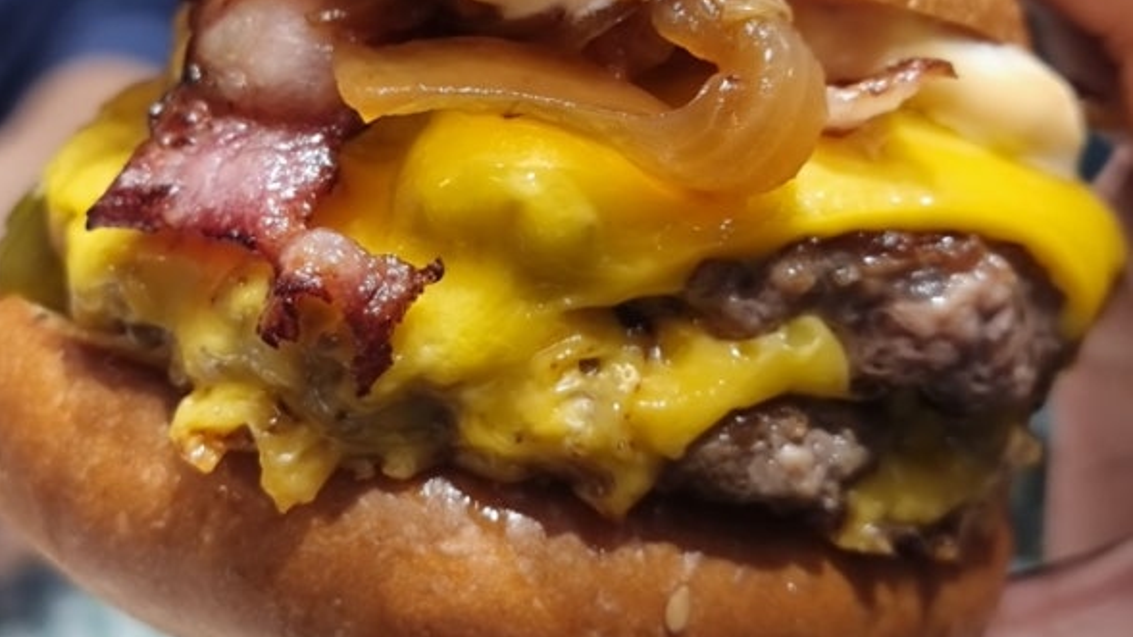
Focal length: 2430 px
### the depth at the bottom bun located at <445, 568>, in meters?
0.23 m

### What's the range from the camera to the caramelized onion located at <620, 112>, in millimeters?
231 mm

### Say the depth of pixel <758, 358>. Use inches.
9 in

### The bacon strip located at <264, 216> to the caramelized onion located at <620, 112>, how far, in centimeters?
4 cm

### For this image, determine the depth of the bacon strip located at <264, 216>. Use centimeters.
23 cm

